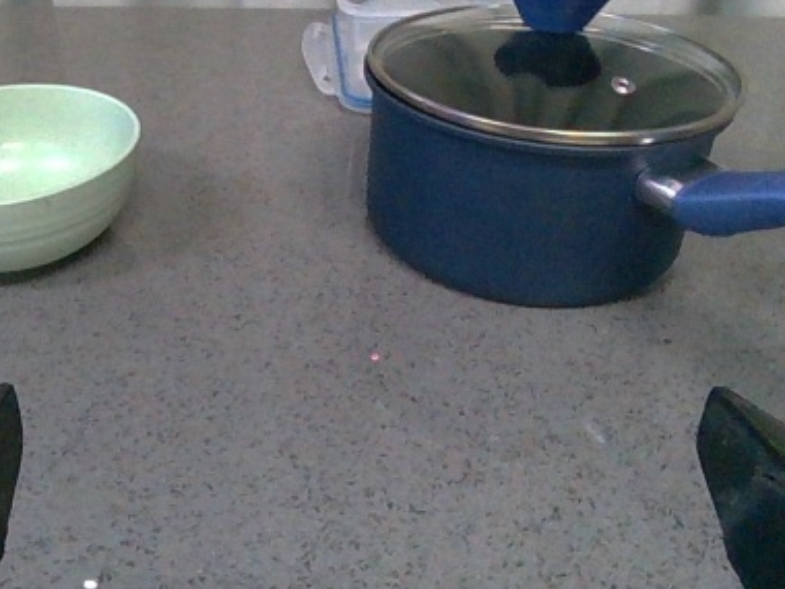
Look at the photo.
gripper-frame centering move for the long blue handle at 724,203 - Right by 0.155 meters and down by 0.075 meters.
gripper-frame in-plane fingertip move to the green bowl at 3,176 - Left by 0.158 meters and down by 0.132 meters.
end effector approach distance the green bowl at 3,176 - 0.323 meters.
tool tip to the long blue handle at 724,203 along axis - 0.188 meters.
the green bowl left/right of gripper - Left.
